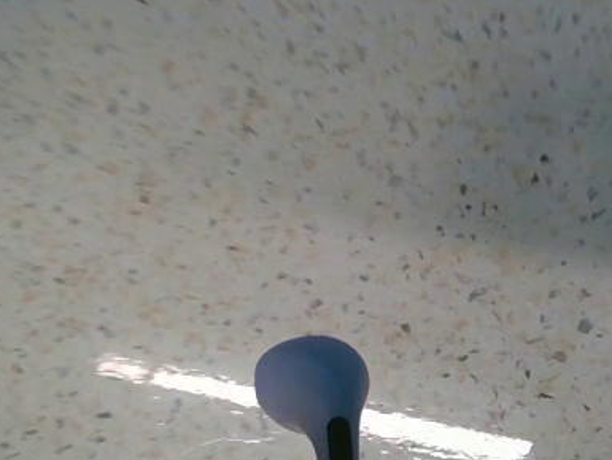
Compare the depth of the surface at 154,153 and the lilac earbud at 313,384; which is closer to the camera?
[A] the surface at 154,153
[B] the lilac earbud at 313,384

B

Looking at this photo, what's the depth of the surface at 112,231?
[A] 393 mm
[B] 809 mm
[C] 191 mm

C

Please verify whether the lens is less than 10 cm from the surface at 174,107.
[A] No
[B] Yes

A

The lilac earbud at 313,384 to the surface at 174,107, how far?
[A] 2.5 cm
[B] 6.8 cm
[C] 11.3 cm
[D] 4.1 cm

C

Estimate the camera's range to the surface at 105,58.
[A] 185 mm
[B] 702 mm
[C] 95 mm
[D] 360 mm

A

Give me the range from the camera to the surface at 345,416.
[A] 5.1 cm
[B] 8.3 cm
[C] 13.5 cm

B

